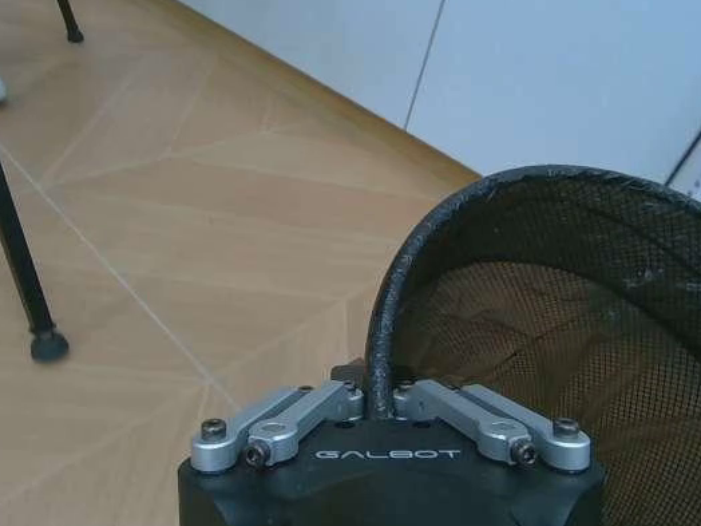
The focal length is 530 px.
Which one is less deep in the scene, the spot at (115, 107) or the spot at (82, 501)?
The spot at (82, 501)
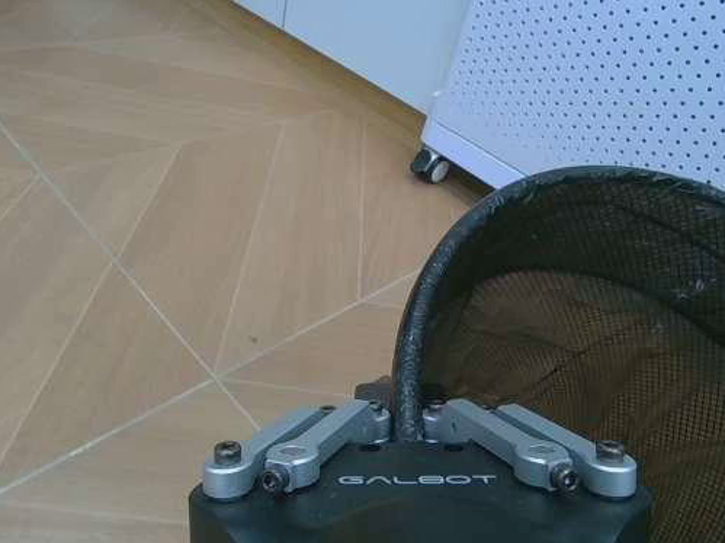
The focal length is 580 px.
Which one is less deep in the scene, the spot at (236, 369) or the spot at (507, 54)?
The spot at (236, 369)
